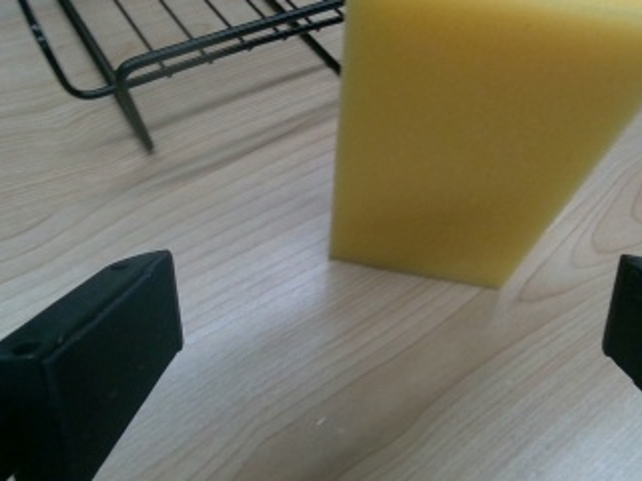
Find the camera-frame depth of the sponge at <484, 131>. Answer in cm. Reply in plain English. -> Measured from the camera, the sponge at <484, 131> is 10.6 cm away.
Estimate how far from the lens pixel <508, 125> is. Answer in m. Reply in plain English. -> Pixel <508, 125> has a depth from the camera of 0.103 m.
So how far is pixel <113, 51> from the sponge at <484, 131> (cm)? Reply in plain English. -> The estimated distance from the sponge at <484, 131> to pixel <113, 51> is 21.2 cm.
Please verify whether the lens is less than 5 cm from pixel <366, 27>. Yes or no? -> No
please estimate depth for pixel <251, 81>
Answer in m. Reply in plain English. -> From the lens, pixel <251, 81> is about 0.228 m away.
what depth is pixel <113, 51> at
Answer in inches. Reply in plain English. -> From the viewpoint of this photo, pixel <113, 51> is 9.3 in away.
